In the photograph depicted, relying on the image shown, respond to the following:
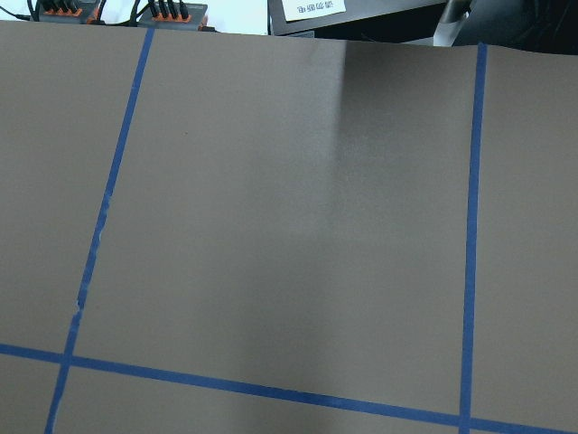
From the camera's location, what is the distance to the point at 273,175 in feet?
1.528

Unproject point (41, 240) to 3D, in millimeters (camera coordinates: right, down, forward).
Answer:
(-280, 28, 470)

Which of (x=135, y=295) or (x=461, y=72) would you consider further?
(x=461, y=72)

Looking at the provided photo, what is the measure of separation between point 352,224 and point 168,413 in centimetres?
26.6

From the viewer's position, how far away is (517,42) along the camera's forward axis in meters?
0.551

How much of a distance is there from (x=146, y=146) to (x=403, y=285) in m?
0.327

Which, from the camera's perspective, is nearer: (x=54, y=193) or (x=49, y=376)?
(x=49, y=376)

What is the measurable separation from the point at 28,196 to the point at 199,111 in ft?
0.726

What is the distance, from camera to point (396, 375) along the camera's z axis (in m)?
0.405

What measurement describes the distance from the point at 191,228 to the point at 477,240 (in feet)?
0.994

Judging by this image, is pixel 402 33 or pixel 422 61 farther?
pixel 402 33

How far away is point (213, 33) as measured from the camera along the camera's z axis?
0.516 meters

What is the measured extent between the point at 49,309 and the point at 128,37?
33.9cm

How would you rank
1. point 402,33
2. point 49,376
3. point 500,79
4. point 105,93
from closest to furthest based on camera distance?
point 49,376 → point 500,79 → point 105,93 → point 402,33

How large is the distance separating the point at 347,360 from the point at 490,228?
200 millimetres

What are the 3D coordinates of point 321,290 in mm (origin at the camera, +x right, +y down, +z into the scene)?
(33, 77, 431)

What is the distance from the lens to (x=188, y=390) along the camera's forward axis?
418 millimetres

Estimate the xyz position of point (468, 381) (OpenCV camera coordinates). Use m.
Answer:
(0.170, 0.158, 0.399)

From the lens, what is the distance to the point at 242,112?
0.488 m

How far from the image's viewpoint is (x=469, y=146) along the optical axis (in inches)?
17.90

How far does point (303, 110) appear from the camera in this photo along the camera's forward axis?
48.1cm

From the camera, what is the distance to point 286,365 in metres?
0.416

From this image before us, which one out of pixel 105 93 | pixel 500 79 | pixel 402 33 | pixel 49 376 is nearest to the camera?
pixel 49 376
